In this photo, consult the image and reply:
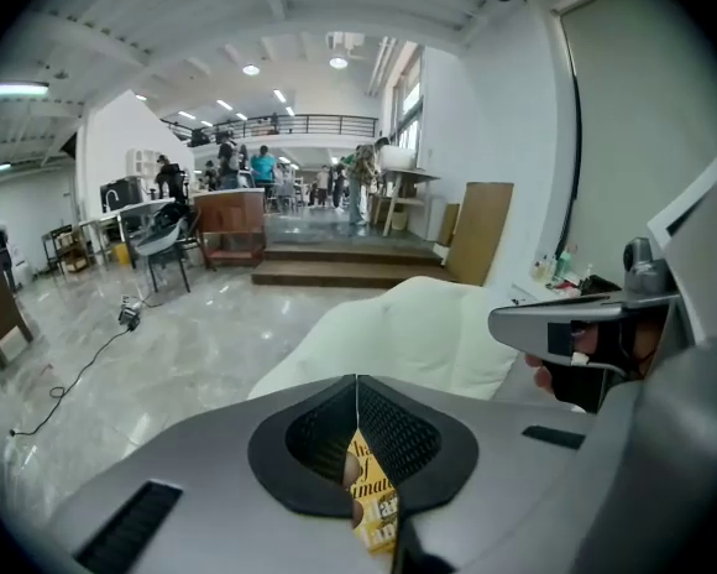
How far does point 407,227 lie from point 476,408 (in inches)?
116.25

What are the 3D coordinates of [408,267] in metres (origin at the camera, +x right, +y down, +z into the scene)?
(0.493, -0.188, 1.799)

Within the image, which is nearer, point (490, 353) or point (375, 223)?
point (490, 353)

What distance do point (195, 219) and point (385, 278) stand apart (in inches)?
65.87

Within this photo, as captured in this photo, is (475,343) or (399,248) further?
(399,248)

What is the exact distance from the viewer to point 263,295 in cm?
130.9

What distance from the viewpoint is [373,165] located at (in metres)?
2.387

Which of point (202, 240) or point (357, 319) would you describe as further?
point (202, 240)

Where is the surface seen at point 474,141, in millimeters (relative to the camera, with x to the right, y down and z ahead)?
(1131, -1407, 1364)

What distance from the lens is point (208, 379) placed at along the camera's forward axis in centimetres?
63.9

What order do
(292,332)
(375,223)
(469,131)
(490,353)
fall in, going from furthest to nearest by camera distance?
(375,223) > (469,131) > (292,332) > (490,353)

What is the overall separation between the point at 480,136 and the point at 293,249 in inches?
82.53

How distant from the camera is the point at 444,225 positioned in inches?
77.18

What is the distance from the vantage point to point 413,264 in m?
1.882

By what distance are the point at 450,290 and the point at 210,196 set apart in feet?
6.373

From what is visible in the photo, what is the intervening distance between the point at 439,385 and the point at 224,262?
2087 millimetres

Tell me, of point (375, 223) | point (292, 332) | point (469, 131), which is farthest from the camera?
point (375, 223)

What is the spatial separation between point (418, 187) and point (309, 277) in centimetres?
232.8

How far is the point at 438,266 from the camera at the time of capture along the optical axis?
192.0 centimetres

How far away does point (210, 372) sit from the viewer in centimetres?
67.0

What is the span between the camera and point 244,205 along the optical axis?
55.60 inches

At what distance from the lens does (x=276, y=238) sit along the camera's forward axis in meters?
1.943

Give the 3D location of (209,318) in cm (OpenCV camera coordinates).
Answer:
(-94.0, 20.5, 98.8)
